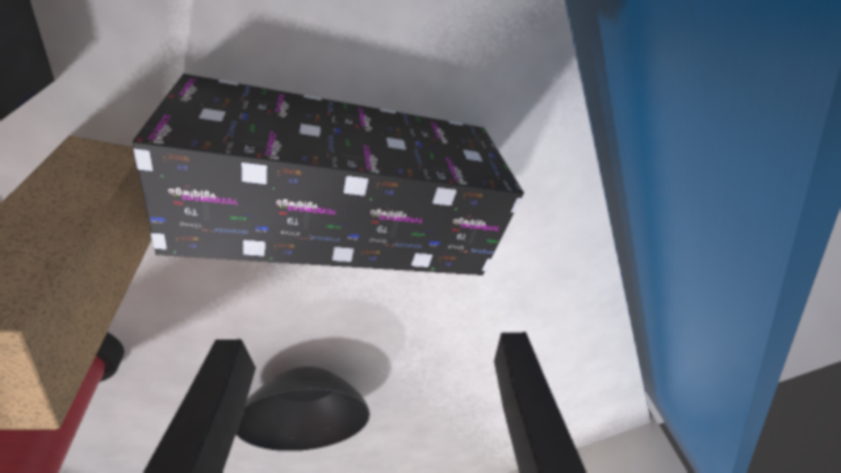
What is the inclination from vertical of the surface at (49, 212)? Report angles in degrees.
0
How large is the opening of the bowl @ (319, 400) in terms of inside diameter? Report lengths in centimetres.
15.7
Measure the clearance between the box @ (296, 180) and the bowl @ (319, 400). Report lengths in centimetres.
22.8
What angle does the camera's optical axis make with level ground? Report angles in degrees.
48
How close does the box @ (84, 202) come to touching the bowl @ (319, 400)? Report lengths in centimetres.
19.5
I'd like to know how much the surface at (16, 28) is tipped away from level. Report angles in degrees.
90
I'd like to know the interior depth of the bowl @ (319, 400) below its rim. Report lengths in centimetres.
4.9
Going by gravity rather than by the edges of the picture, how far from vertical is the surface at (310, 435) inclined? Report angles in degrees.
32
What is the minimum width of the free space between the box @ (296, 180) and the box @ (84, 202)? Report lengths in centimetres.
3.1
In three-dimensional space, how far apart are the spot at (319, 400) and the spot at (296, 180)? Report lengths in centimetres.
42.4
